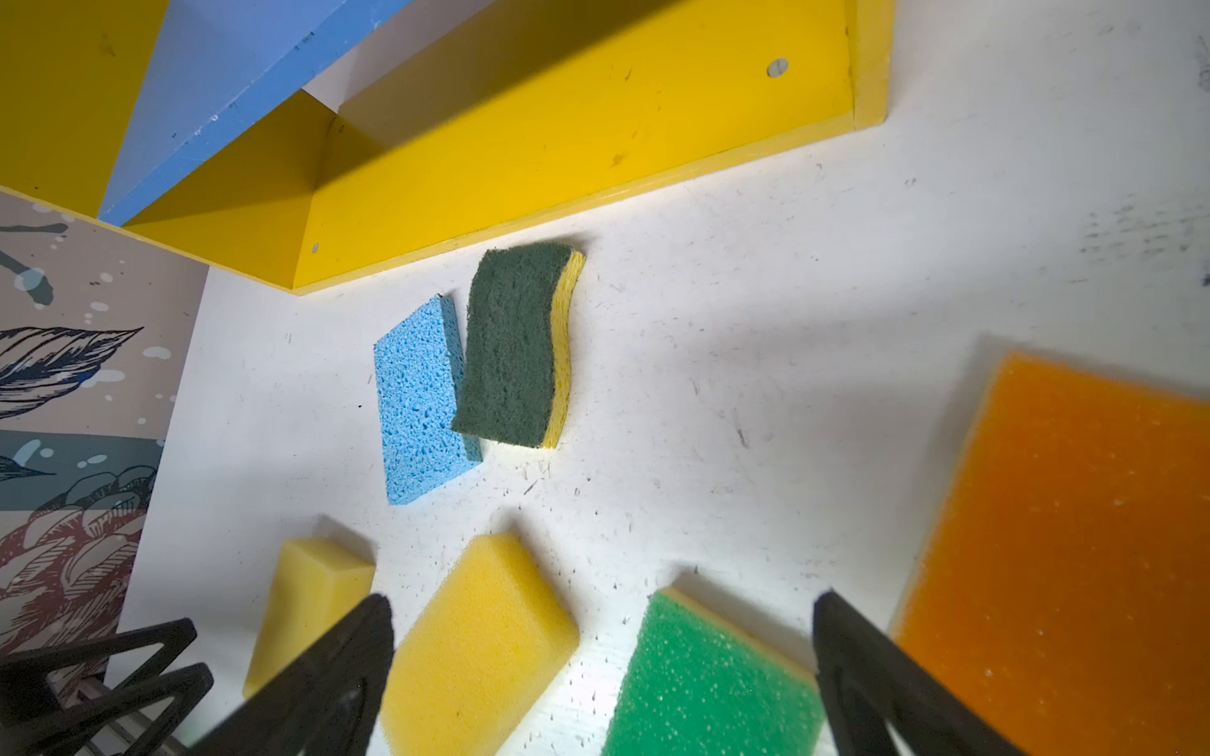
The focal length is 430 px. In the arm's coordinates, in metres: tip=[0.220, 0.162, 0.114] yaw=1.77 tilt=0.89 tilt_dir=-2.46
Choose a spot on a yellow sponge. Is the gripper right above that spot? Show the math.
Yellow sponge: pixel (485, 649)
Spot straight below the gripper: (727, 568)
Offset right in the picture ≈ -0.113 m
Offset up in the picture ≈ -0.038 m
Picture right, in the arm's axes = (cos(yaw), sin(yaw)) = (cos(1.77), sin(1.77)) = (-0.198, 0.980)
Picture up, in the arm's axes = (-sin(yaw), cos(yaw)) = (-0.980, -0.198)
Move = offset right × picture right + offset up × picture up = -0.113 × (-0.198, 0.980) + (-0.038) × (-0.980, -0.198) = (0.060, -0.103) m
New position = tip + move = (0.220, 0.162) + (0.060, -0.103) = (0.280, 0.059) m
Length of the move = √(0.060² + (-0.103)²) = 0.119 m
Lined up (within 0.02 m)? 0.119 ≥ 0.02, so no
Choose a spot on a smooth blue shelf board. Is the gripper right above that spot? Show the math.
Smooth blue shelf board: pixel (237, 53)
Spot straight below the gripper: (727, 568)
Offset right in the picture ≈ -0.187 m
Offset up in the picture ≈ 0.224 m
Picture right, in the arm's axes = (cos(yaw), sin(yaw)) = (cos(1.77), sin(1.77)) = (-0.198, 0.980)
Picture up, in the arm's axes = (-sin(yaw), cos(yaw)) = (-0.980, -0.198)
Move = offset right × picture right + offset up × picture up = -0.187 × (-0.198, 0.980) + 0.224 × (-0.980, -0.198) = (-0.182, -0.228) m
New position = tip + move = (0.220, 0.162) + (-0.182, -0.228) = (0.038, -0.066) m
Length of the move = √((-0.182)² + (-0.228)²) = 0.292 m
Lined up (within 0.02 m)? 0.292 ≥ 0.02, so no
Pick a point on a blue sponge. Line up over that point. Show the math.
Blue sponge: pixel (430, 455)
Spot straight below the gripper: (727, 568)
Offset right in the picture ≈ -0.180 m
Offset up in the picture ≈ 0.053 m
Picture right, in the arm's axes = (cos(yaw), sin(yaw)) = (cos(1.77), sin(1.77)) = (-0.198, 0.980)
Picture up, in the arm's axes = (-sin(yaw), cos(yaw)) = (-0.980, -0.198)
Move = offset right × picture right + offset up × picture up = -0.180 × (-0.198, 0.980) + 0.053 × (-0.980, -0.198) = (-0.016, -0.187) m
New position = tip + move = (0.220, 0.162) + (-0.016, -0.187) = (0.204, -0.025) m
Length of the move = √((-0.016)² + (-0.187)²) = 0.188 m
Lined up to begin with (within 0.02 m)? 0.188 ≥ 0.02, so no
